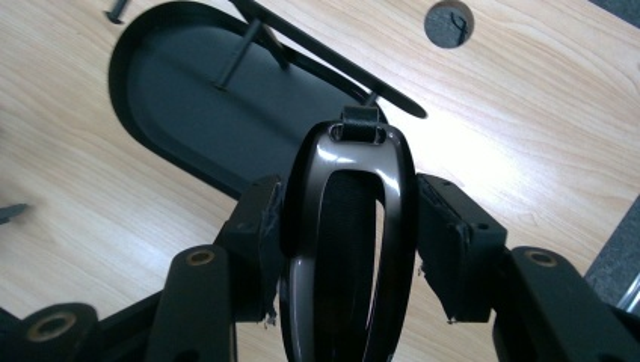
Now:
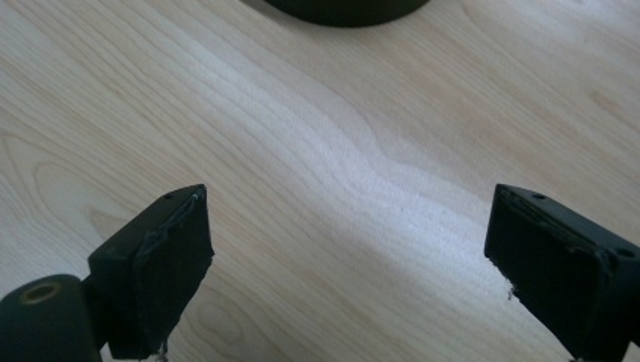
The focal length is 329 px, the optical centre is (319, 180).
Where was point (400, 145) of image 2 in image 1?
hidden
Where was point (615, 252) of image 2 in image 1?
on the gripper
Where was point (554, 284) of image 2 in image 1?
on the gripper
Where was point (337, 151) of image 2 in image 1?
hidden
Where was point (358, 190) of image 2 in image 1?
hidden
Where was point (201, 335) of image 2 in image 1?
out of view
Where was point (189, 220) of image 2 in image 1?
on the gripper
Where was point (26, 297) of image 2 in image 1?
on the gripper
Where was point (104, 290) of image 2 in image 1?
on the gripper
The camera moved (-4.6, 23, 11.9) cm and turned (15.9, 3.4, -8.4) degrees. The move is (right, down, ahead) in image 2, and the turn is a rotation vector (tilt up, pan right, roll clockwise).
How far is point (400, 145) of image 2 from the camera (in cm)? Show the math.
Match in image 1: hidden, so can't triangulate
Estimated depth: about 18.2 cm
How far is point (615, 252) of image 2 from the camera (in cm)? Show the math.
Match in image 1: it moves with the camera, so can't triangulate
Estimated depth: about 6.0 cm
